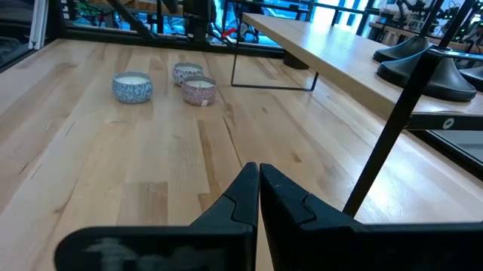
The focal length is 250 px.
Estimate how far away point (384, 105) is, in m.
0.155
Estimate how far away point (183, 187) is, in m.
0.258
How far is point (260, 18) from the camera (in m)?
0.413
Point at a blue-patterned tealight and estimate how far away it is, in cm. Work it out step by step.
Pixel: (131, 82)
Opposite edges: (112, 87), (152, 87)
Apparent size = 152 − 112 = 40 px
True size ≈ 6.0 cm
Depth = focal length × true size ÷ apparent size = 250 × 6.0 ÷ 40 = 37.5 cm
